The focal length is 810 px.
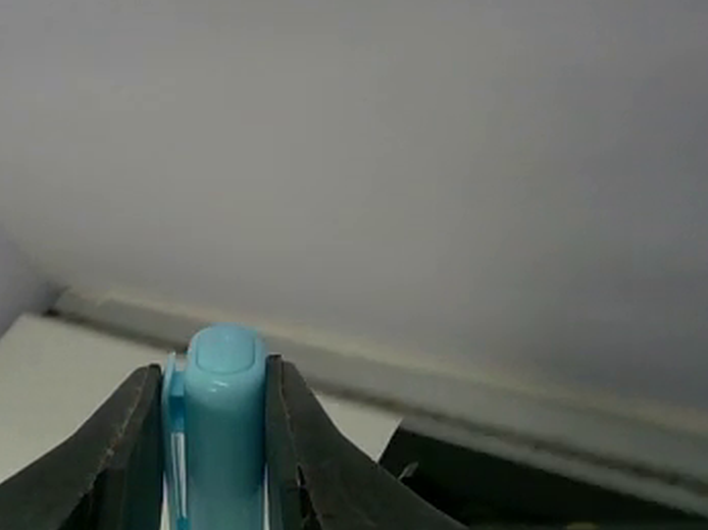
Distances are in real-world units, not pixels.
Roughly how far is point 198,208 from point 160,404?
13.59 inches

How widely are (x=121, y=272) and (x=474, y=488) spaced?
410 mm

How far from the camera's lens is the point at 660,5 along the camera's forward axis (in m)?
0.241

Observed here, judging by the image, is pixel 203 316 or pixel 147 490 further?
pixel 203 316

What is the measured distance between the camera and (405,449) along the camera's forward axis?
0.881 feet

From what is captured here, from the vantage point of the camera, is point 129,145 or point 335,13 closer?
point 335,13

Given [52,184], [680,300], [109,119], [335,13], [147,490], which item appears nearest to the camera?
[147,490]

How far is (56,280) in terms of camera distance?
68.2 centimetres

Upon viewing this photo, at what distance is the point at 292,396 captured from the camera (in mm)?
124

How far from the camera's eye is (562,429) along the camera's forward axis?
16.03 inches

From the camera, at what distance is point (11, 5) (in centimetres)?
39.6

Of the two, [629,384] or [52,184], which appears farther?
[52,184]

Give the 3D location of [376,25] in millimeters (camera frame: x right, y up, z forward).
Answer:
(7, 86, 296)

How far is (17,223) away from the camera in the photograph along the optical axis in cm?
62.5

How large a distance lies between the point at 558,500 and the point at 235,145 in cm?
23.5

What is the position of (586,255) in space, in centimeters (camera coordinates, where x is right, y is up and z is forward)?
(9.2, 0.4, 34.0)

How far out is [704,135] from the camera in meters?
0.269

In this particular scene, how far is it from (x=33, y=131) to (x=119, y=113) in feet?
0.336

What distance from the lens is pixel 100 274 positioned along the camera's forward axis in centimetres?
62.0

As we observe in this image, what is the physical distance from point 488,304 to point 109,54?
22.3 centimetres

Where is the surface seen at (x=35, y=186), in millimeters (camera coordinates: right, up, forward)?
(-228, 57, 556)

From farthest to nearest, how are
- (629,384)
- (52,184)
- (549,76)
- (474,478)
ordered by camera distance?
(52,184) → (629,384) → (549,76) → (474,478)

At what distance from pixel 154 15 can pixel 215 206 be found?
0.132m
